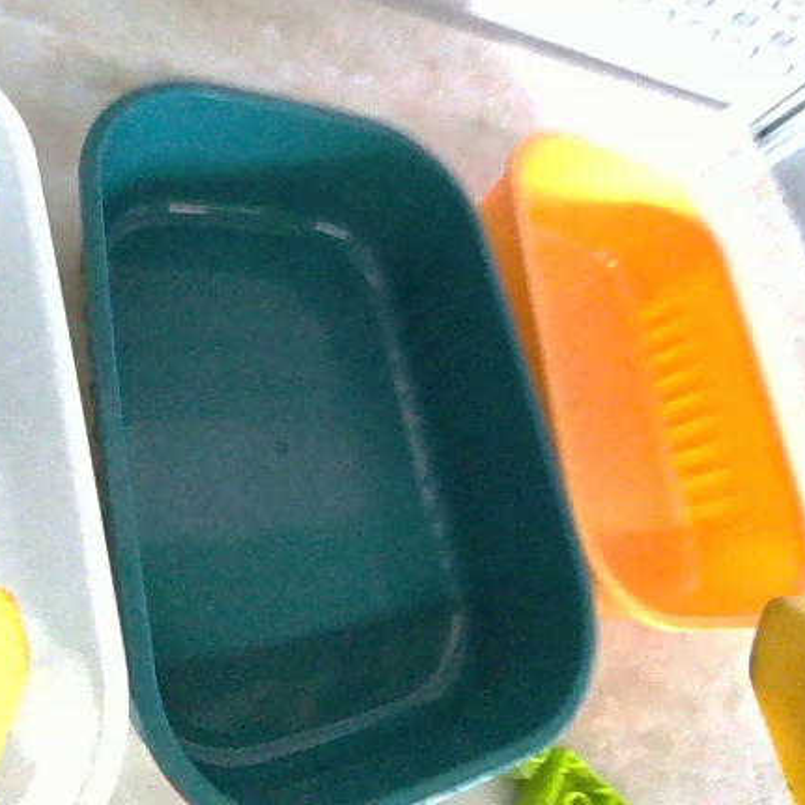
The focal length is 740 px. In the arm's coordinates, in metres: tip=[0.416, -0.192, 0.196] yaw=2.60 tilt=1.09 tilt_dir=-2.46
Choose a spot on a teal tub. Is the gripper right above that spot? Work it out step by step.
Teal tub: pixel (301, 471)
Where the gripper would land: (132, 703)
Error right in the picture ≈ 0.068 m
Error up in the picture ≈ 0.095 m
Picture right, in the arm's axes = (cos(yaw), sin(yaw)) = (cos(2.60), sin(2.60)) = (-0.857, 0.516)
Picture up, in the arm's axes = (-sin(yaw), cos(yaw)) = (-0.516, -0.857)
Move = error right × picture right + error up × picture up = 0.068 × (-0.857, 0.516) + 0.095 × (-0.516, -0.857) = (-0.107, -0.046) m
Target = tip + move = (0.416, -0.192) + (-0.107, -0.046) = (0.309, -0.238) m
Length of the move = √((-0.107)² + (-0.046)²) = 0.116 m
Lined up (within 0.02 m)? 0.116 ≥ 0.02, so no
